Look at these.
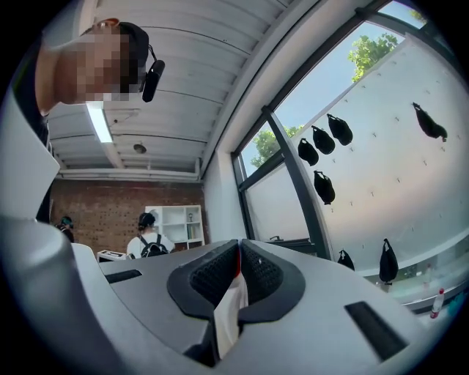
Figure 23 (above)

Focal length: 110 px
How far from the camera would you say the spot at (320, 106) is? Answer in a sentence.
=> The range from the camera to the spot at (320, 106) is 0.69 m.
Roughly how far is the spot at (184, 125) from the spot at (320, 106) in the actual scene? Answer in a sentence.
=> Between the spot at (184, 125) and the spot at (320, 106), the distance is 1.74 m.
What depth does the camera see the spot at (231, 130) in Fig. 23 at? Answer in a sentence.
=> The spot at (231, 130) in Fig. 23 appears at a camera distance of 1.42 m.
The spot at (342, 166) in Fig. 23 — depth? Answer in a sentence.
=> The spot at (342, 166) in Fig. 23 sits 0.60 m from the camera.
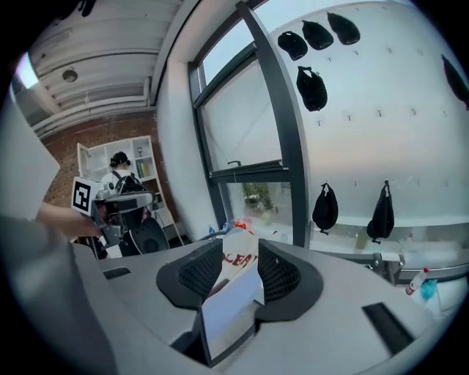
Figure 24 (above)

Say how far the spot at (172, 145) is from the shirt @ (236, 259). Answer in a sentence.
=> Taking depth into account, the spot at (172, 145) and the shirt @ (236, 259) are 1.16 m apart.
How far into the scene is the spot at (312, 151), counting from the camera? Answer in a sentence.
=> The estimated depth of the spot at (312, 151) from the camera is 0.50 m.
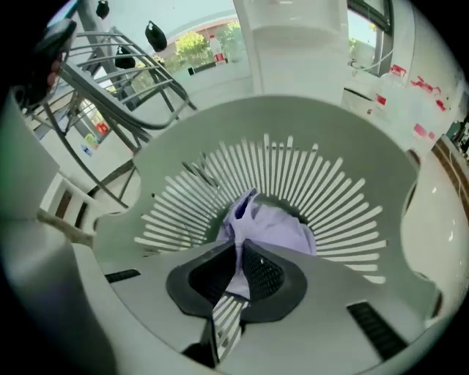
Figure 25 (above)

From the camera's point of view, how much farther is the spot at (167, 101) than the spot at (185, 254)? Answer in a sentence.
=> Relative to the spot at (185, 254), the spot at (167, 101) is further back by 0.39 m.
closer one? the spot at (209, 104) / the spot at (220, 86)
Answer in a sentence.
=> When the spot at (209, 104) and the spot at (220, 86) are compared by distance to the camera, the closer is the spot at (220, 86).
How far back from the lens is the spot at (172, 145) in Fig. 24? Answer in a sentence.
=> The camera is separated from the spot at (172, 145) in Fig. 24 by 0.99 m.
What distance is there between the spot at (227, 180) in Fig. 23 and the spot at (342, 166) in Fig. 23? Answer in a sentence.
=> Taking depth into account, the spot at (227, 180) in Fig. 23 and the spot at (342, 166) in Fig. 23 are 1.35 m apart.
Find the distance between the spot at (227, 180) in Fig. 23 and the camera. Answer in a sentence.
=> The z-distance from the camera to the spot at (227, 180) in Fig. 23 is 1.60 m.
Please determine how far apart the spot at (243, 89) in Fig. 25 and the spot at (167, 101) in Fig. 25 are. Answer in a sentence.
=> Between the spot at (243, 89) in Fig. 25 and the spot at (167, 101) in Fig. 25, the distance is 0.43 m.
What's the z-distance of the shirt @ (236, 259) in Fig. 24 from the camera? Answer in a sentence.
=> The shirt @ (236, 259) in Fig. 24 is at a depth of 0.34 m.
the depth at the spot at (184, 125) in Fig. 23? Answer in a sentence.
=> The picture puts the spot at (184, 125) in Fig. 23 at a depth of 1.46 m.
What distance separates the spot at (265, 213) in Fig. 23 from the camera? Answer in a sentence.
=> The scene depth at the spot at (265, 213) in Fig. 23 is 1.21 m.
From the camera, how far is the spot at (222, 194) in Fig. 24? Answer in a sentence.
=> Measured from the camera, the spot at (222, 194) in Fig. 24 is 1.24 m away.
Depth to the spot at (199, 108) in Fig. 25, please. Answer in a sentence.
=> The distance from the camera to the spot at (199, 108) in Fig. 25 is 0.55 m.
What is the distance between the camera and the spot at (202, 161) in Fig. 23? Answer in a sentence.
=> Relative to the camera, the spot at (202, 161) in Fig. 23 sits at a depth of 2.17 m.
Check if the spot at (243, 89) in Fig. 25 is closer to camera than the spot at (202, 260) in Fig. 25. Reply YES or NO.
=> NO
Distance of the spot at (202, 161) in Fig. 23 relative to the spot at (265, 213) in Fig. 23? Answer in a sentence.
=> Going straight from the spot at (265, 213) in Fig. 23 to the spot at (202, 161) in Fig. 23 covers 1.64 m.
